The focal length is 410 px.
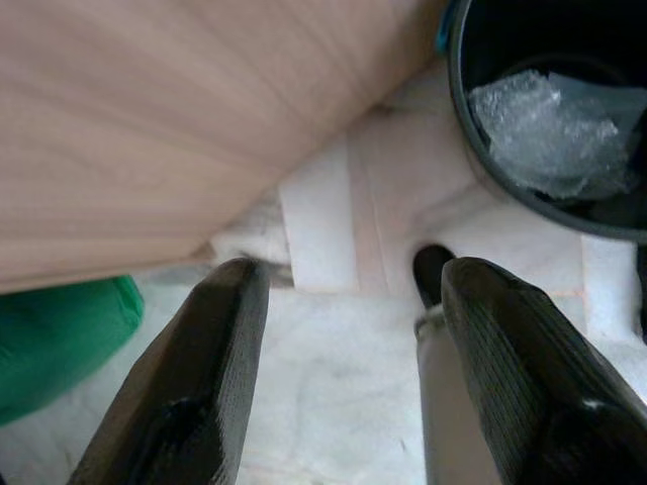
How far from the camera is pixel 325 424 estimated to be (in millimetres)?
700

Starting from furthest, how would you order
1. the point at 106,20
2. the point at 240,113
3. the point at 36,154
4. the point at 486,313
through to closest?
the point at 240,113
the point at 36,154
the point at 106,20
the point at 486,313

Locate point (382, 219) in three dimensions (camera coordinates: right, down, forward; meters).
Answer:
(0.091, -0.032, 0.654)

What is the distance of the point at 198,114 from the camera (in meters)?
0.31

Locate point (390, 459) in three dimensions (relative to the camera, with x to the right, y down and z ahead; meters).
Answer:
(0.107, 0.363, 0.670)

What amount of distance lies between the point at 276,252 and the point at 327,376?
230 mm

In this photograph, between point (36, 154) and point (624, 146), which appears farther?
point (624, 146)

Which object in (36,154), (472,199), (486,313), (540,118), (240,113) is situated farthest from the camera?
(472,199)

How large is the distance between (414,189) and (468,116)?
29.2cm

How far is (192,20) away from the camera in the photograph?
23.0cm

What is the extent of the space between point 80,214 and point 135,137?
0.328ft

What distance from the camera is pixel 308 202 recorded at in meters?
0.68

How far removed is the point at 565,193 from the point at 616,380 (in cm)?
53.2

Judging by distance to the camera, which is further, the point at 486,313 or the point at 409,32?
the point at 409,32

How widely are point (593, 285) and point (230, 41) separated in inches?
22.54

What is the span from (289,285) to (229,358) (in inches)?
25.35

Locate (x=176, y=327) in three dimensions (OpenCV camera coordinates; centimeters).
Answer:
(-2.5, 1.5, 6.8)

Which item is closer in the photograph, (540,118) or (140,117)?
(140,117)

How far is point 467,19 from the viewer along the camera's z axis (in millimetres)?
347

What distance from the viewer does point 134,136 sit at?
11.46 inches

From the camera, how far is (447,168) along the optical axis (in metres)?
0.62

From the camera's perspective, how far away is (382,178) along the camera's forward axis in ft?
2.13

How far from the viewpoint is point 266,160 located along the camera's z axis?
0.48 m
